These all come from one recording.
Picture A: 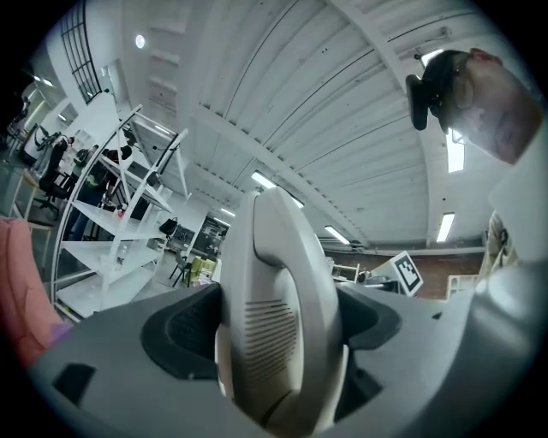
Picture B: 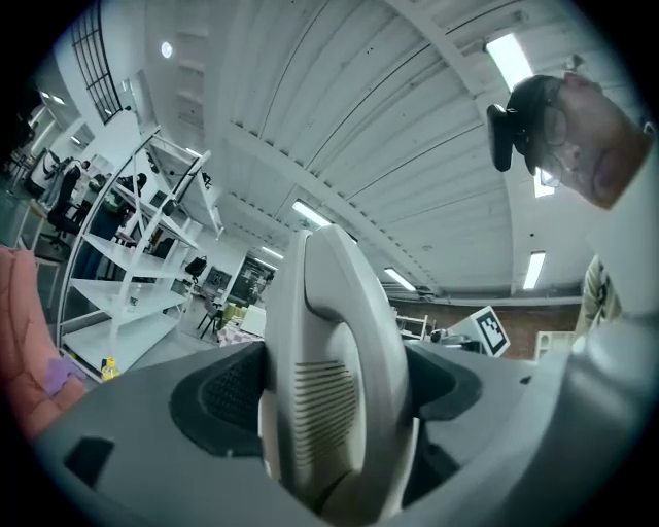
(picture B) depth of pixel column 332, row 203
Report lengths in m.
2.13 m
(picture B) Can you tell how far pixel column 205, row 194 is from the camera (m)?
1.19 m
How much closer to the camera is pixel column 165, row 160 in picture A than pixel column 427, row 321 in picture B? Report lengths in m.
2.76 m
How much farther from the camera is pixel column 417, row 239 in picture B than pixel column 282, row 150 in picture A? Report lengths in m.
0.50 m
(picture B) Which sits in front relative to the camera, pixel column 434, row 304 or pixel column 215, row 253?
pixel column 434, row 304
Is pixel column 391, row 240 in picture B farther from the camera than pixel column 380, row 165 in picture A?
yes
